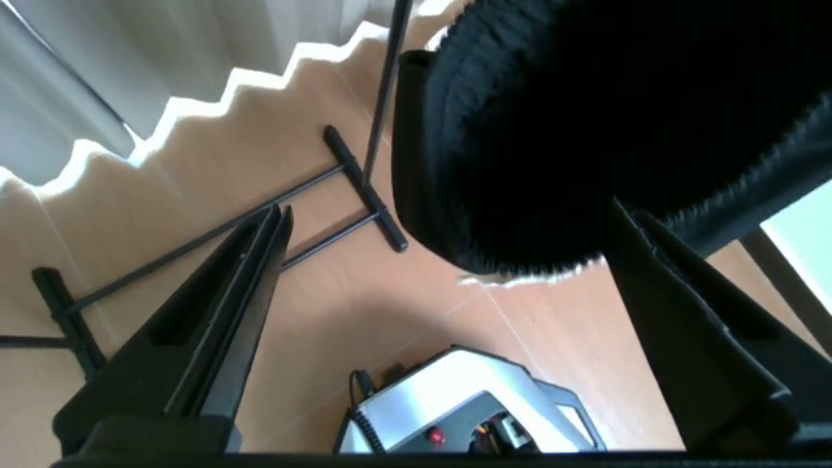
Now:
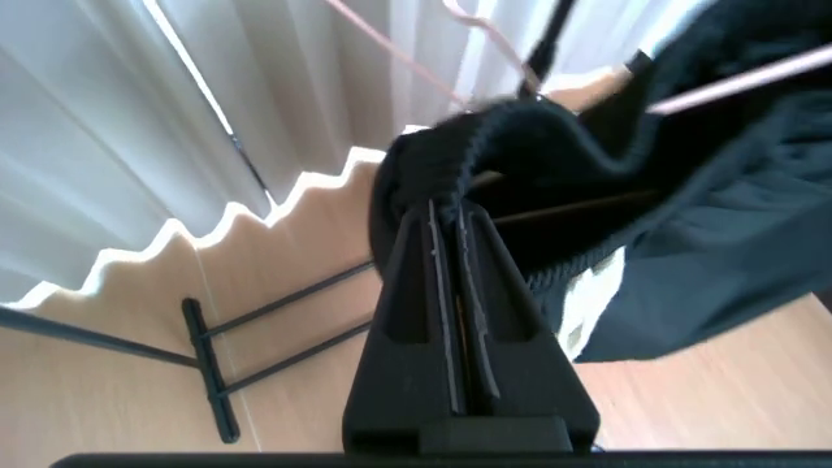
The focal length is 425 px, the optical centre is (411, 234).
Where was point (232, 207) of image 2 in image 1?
[81, 145]
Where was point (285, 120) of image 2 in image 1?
[126, 27]
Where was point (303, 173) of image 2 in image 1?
[172, 99]
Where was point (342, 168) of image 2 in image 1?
[221, 93]
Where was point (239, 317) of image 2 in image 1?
[114, 280]
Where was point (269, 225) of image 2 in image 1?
[135, 164]
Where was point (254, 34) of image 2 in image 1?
out of view
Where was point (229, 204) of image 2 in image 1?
[77, 142]
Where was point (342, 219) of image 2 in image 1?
[229, 152]
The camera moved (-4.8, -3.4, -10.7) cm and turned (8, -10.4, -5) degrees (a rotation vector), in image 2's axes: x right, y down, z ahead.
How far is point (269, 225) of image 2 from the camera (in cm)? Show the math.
Match in image 1: (135, 164)
Lens distortion: small
Without the rotation = (135, 164) rotated by (-8, 10.4, 5) degrees = (241, 210)
Disparity in x = 241 - 269 = -28 px
Pixels from centre = 241 - 411 = -170 px
Depth = (focal length × move right - pixels from centre × move ahead) / disparity = (425 × (-4.8) - (-170) × (-10.7)) / (-28) = (-2040 - 1819) / (-28) = -3859 / (-28) = 137.8 cm
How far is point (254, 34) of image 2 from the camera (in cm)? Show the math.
Match in image 1: out of view, so can't triangulate
Estimated depth ≈ 81.4 cm
